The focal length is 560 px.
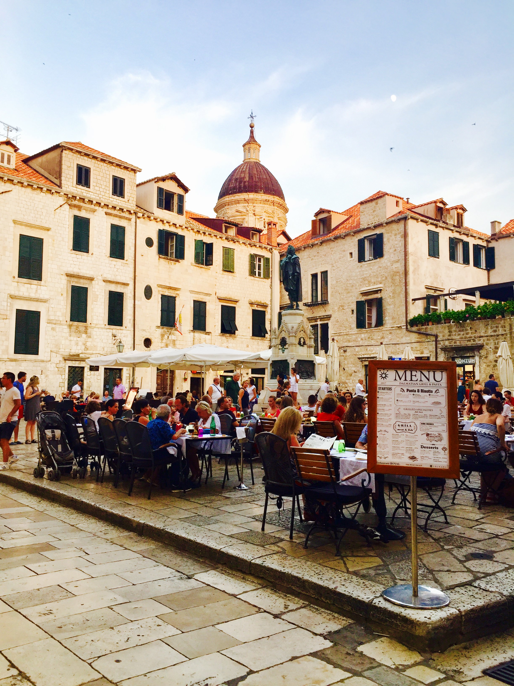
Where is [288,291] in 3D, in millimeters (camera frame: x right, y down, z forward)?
(1010, -1670, 18234)

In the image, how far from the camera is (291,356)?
16.6m

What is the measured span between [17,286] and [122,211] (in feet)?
21.2

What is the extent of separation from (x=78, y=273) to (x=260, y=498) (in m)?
19.9

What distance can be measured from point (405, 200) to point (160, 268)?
50.0 ft

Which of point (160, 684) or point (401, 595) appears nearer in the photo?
point (160, 684)

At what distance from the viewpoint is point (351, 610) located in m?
3.94

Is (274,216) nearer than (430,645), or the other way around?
(430,645)

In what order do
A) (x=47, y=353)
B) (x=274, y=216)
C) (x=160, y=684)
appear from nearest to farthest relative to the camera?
(x=160, y=684)
(x=47, y=353)
(x=274, y=216)

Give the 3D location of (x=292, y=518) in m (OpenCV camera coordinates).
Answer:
(0.35, 1.73, 5.55)

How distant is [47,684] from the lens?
298 centimetres

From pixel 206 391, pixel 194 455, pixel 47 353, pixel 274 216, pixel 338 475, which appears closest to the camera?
pixel 338 475

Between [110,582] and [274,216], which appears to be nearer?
[110,582]

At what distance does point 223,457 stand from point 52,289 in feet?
59.4

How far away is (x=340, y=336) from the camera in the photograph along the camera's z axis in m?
31.5

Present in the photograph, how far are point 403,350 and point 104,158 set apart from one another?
55.5ft

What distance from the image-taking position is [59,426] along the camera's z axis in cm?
900

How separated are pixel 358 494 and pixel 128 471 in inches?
192

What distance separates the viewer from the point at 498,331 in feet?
79.0

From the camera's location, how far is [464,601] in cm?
383

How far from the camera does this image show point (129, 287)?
2683 centimetres

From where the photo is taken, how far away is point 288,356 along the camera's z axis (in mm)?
16672

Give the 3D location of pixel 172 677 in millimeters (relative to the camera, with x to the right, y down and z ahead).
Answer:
(-458, 1821, 3062)
